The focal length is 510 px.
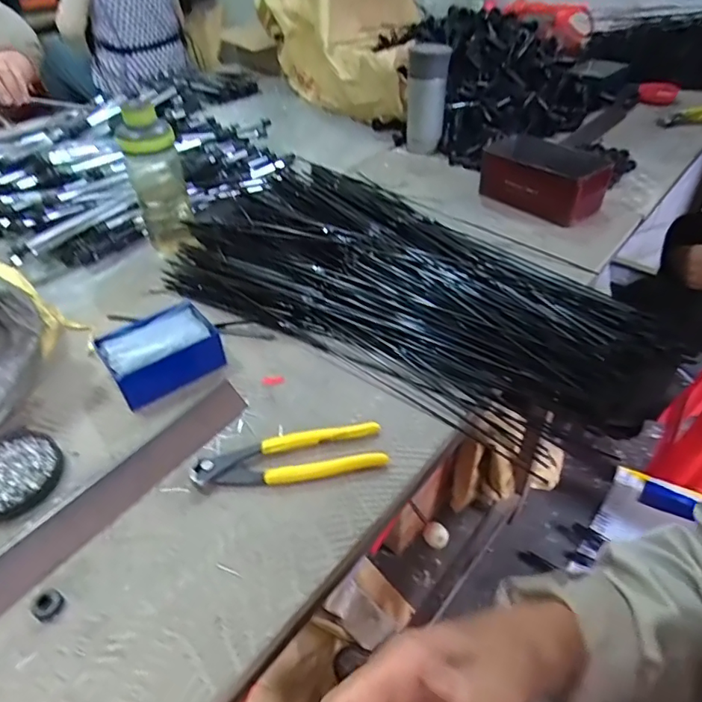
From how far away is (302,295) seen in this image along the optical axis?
0.600 meters

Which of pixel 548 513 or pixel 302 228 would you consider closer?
pixel 302 228

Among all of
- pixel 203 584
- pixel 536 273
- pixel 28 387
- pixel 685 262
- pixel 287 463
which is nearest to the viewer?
pixel 203 584

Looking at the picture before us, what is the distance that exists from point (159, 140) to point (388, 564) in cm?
100.8

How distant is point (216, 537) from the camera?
400mm

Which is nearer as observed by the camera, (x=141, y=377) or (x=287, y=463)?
(x=287, y=463)

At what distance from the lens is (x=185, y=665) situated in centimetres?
33.3

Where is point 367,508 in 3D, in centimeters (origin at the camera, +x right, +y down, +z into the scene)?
(1.4, 12.8, 41.2)

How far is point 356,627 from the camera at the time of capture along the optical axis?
39.47 inches

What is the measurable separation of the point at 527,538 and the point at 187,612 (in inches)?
41.31

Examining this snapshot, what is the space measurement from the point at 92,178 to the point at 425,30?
35.78 inches

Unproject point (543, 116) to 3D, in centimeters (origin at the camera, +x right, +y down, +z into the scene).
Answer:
(38.5, -47.0, 101.7)

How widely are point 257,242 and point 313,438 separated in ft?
1.027

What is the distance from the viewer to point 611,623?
0.921 ft

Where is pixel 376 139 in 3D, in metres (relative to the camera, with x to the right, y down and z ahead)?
(0.056, -0.463, 1.112)

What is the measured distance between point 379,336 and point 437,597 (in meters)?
0.694

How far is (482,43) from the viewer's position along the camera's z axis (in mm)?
1170

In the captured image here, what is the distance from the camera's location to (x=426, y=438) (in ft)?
1.525

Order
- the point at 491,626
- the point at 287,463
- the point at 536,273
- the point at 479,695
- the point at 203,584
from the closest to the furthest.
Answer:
the point at 479,695 → the point at 491,626 → the point at 203,584 → the point at 287,463 → the point at 536,273

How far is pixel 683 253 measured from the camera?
2.880 ft

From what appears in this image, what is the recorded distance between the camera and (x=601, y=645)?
27.5 cm

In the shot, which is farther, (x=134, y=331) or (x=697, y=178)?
(x=697, y=178)

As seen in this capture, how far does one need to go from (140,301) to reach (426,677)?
58.2cm
